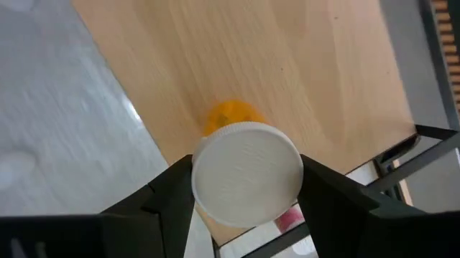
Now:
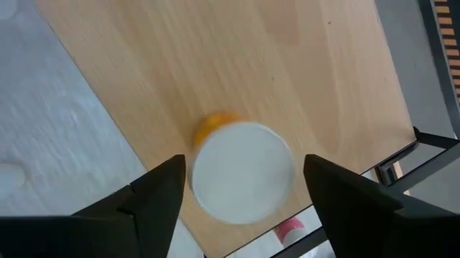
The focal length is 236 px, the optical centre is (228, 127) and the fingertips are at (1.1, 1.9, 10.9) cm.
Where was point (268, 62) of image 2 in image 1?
[278, 54]
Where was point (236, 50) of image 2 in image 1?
[249, 41]
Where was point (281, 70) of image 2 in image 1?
[290, 62]
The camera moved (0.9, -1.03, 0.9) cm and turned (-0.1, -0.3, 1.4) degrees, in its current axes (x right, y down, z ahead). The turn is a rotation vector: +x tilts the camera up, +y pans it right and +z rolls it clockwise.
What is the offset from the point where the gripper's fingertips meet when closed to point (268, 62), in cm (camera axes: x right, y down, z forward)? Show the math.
In image 1: (278, 54)
Lens distortion: small
With the camera's turn undone = (278, 54) rotated by (0.1, 0.3, -1.4) degrees = (278, 52)
Shift in x = 278 - 268 = 10 px
Pixels from centre = 278 - 228 = 50 px
Depth = (focal length * move right - pixels from centre * move ahead) / shift = (236 * 0.9 - 50 * 0.9) / 10 = (212.4 - 45) / 10 = 167.4 / 10 = 16.7 cm
Right of the camera = (x - centre x) * depth / focal length = (268 - 228) * 16.7 / 236 = 2.8 cm
Down from the camera = (y - centre y) * depth / focal length = (62 - 127) * 16.7 / 236 = -4.6 cm
From the fingertips = (right, down, depth) - fingertips = (2.8, -4.6, 16.7) - (1.1, 1.9, 10.9) = (1.7, -6.5, 5.8) cm
Would closing now pinch that exact spot? no
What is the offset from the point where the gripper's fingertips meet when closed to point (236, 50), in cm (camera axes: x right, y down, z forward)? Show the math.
In image 1: (249, 41)
Lens distortion: small
With the camera's turn undone = (249, 41) rotated by (0.1, 0.3, -1.4) degrees = (248, 40)
Shift in x = 248 - 236 = 12 px
Pixels from centre = 248 - 228 = 20 px
Depth = (focal length * move right - pixels from centre * move ahead) / shift = (236 * 0.9 - 20 * 0.9) / 12 = (212.4 - 18) / 12 = 194.4 / 12 = 16.2 cm
Right of the camera = (x - centre x) * depth / focal length = (236 - 228) * 16.2 / 236 = 0.5 cm
Down from the camera = (y - centre y) * depth / focal length = (50 - 127) * 16.2 / 236 = -5.3 cm
From the fingertips = (right, down, depth) - fingertips = (0.5, -5.3, 16.2) - (1.1, 1.9, 10.9) = (-0.6, -7.2, 5.3) cm
Would closing now pinch that exact spot? no
